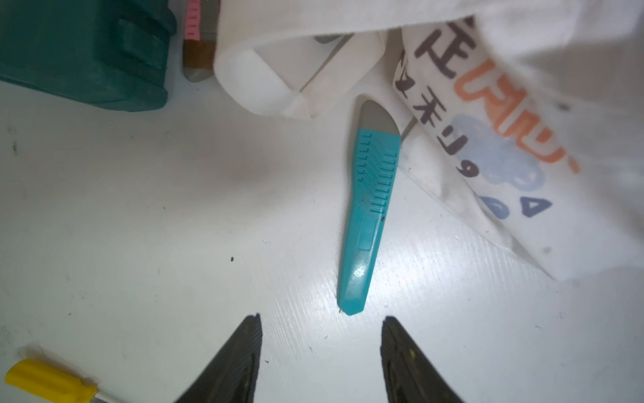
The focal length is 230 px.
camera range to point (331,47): 16 cm
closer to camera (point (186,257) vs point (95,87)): point (95,87)
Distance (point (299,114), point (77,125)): 18 cm
